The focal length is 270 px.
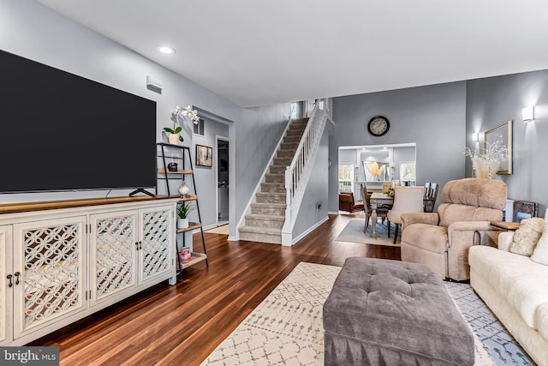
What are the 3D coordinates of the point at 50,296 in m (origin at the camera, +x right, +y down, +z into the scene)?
(-1.44, 0.73, 1.73)

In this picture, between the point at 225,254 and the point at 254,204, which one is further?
the point at 254,204

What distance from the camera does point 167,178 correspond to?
2.94 meters

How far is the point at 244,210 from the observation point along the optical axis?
5023 mm

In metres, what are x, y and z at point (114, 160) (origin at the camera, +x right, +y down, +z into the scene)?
(-1.40, -0.20, 2.35)

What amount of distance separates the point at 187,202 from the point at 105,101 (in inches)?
83.6

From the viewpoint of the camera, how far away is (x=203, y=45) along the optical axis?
2629 millimetres

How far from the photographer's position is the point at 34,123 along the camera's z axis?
1.83 metres

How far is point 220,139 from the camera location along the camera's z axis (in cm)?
625

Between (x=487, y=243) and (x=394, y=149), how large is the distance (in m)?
8.05

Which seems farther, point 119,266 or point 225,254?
point 225,254

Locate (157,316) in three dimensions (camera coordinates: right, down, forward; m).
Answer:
(-0.94, 1.07, 2.14)

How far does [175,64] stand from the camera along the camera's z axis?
10.1 ft

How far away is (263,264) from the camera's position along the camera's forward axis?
344cm

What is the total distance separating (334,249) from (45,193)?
3.58m

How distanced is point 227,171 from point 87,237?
16.3 ft

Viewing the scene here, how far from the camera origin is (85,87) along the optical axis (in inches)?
84.0

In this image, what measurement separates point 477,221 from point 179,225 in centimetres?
322

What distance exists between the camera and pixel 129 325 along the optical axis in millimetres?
2010

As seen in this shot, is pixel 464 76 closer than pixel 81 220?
No

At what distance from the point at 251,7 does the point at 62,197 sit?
209cm

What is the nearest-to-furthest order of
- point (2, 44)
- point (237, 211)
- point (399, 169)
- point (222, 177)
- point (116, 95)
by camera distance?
point (2, 44) → point (116, 95) → point (237, 211) → point (222, 177) → point (399, 169)

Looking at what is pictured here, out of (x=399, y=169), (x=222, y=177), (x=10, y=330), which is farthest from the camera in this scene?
(x=399, y=169)
